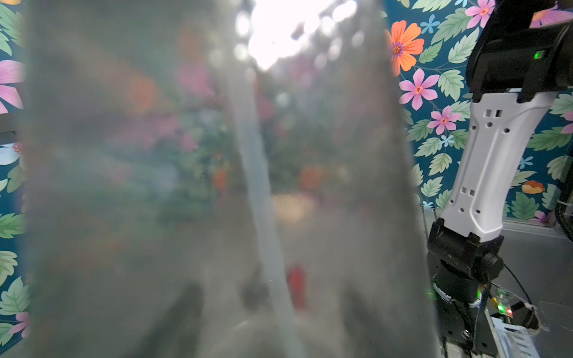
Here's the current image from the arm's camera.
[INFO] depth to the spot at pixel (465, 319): 0.335 metres
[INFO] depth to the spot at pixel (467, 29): 0.452 metres
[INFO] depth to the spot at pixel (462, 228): 0.295 metres
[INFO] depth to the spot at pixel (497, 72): 0.245 metres
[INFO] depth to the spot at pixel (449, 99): 0.514 metres
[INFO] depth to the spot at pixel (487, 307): 0.333 metres
